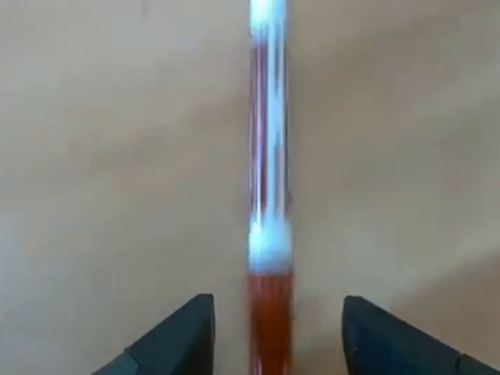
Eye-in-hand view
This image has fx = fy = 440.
gripper tip distance to the red-capped marker @ column 270, row 266: 1.5 centimetres
